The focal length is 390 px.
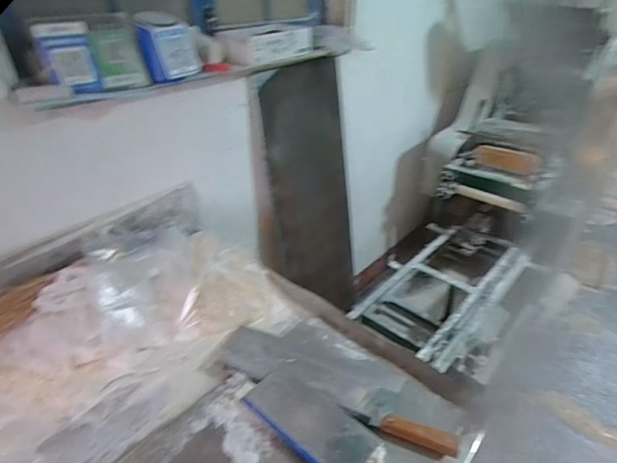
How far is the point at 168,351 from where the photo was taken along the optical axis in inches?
31.21

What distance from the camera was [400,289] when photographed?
6.610 feet

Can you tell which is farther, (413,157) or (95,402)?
(413,157)

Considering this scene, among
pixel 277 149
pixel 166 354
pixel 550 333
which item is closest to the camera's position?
pixel 166 354

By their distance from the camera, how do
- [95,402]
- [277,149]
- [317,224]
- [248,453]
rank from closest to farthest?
[248,453] → [95,402] → [277,149] → [317,224]

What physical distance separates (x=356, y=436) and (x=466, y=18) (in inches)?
77.98

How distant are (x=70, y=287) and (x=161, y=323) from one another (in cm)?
18.5

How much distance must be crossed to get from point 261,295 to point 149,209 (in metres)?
0.34

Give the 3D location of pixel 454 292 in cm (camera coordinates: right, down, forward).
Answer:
(60.5, 25.5, 163.7)

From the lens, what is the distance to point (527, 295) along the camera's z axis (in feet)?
6.29

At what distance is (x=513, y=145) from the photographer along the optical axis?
5.376ft

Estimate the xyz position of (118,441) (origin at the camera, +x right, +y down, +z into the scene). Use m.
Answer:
(-0.310, 0.343, 0.645)

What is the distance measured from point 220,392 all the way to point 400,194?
4.740 feet

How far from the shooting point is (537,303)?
1930 millimetres

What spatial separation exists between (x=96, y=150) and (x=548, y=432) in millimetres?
1778

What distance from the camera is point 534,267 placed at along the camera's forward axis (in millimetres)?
1916

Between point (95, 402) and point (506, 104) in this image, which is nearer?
point (95, 402)

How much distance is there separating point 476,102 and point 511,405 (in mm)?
1295

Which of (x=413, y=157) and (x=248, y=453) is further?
(x=413, y=157)

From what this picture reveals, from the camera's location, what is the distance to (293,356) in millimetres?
755

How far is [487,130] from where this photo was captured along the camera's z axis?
1738 mm

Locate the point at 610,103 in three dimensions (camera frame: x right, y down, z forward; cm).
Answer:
(120.3, -51.0, 157.2)

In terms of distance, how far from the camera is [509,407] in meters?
1.55
